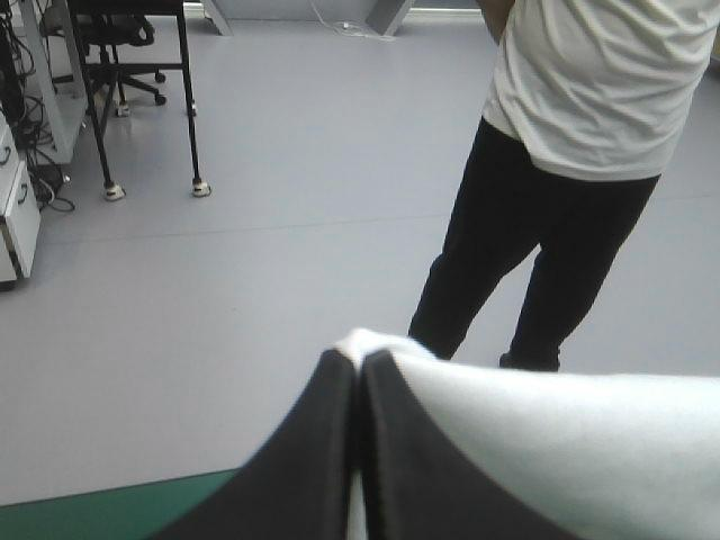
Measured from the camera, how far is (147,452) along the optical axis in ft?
4.309

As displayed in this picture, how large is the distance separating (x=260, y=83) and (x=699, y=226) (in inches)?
92.86

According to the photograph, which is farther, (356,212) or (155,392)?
(356,212)

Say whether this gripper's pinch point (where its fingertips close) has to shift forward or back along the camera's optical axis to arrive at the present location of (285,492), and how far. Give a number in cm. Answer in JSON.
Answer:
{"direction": "back", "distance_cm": 5.2}

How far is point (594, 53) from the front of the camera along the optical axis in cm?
77.0

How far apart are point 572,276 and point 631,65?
1.472 feet

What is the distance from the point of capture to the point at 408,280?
6.186ft

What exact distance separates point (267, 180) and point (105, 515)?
77.27 inches

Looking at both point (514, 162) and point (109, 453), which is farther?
point (109, 453)

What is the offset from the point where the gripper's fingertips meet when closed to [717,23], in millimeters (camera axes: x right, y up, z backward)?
(481, 325, -629)

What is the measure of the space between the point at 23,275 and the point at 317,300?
36.13 inches

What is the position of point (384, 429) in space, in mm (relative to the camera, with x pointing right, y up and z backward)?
(4, -28, -84)

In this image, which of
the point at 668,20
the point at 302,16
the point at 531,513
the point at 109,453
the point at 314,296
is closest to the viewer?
the point at 531,513

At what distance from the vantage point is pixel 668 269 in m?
2.032

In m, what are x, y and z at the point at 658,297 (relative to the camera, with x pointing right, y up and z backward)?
(1.025, -0.188, -1.900)

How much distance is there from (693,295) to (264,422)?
150.5 cm

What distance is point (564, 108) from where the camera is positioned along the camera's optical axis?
832mm

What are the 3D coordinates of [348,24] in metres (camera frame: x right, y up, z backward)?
(-0.056, 1.708, -4.374)

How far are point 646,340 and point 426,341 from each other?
0.870 m

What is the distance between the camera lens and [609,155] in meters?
0.865

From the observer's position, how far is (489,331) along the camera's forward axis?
1.647m

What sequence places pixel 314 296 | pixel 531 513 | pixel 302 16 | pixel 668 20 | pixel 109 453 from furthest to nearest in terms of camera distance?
pixel 302 16, pixel 314 296, pixel 109 453, pixel 668 20, pixel 531 513

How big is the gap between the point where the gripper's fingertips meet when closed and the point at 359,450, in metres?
0.017

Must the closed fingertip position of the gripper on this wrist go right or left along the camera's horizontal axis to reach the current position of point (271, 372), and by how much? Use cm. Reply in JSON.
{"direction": "left", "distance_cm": 23.1}

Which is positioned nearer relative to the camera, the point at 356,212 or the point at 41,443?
the point at 41,443

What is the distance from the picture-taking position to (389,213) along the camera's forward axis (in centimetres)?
222.9

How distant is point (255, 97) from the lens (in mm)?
3106
